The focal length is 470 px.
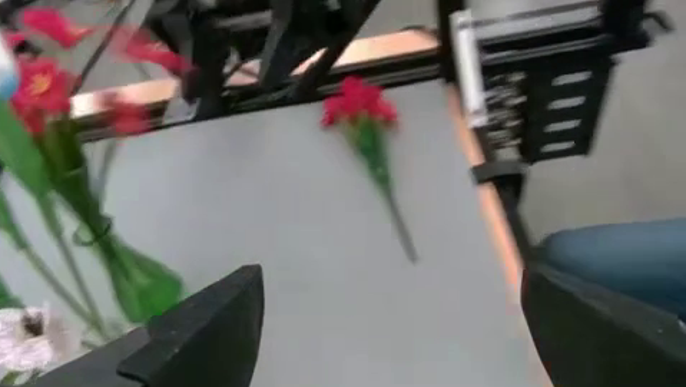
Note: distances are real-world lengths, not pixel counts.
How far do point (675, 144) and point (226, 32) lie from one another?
1.876m

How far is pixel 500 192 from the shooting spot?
21.07 inches

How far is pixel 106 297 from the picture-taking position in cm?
52.6

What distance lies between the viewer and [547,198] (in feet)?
5.356

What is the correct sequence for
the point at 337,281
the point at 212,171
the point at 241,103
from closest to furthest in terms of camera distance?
the point at 337,281
the point at 212,171
the point at 241,103

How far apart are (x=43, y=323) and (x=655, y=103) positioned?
223.2 cm

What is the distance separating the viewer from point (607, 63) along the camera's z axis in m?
0.683

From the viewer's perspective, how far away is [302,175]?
0.610m

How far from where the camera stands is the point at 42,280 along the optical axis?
564 mm

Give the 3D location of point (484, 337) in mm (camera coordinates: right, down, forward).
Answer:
(129, 131, 414)

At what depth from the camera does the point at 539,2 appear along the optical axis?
105.63 inches

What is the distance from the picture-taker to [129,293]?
46.5cm

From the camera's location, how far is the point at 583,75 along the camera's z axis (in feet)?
2.280

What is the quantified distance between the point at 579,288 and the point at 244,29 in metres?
0.355

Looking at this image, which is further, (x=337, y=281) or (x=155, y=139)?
(x=155, y=139)

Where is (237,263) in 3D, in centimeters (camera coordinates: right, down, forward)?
(-12.0, 7.9, 52.7)

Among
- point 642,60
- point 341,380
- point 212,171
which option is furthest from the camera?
point 642,60

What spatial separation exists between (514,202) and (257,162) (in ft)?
1.117

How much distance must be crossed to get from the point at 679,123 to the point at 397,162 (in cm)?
172.0

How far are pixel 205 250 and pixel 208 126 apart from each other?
24.8cm

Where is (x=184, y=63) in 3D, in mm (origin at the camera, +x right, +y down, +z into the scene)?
(-132, -108, 392)

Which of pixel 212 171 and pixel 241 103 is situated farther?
pixel 241 103

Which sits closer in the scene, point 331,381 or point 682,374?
point 682,374
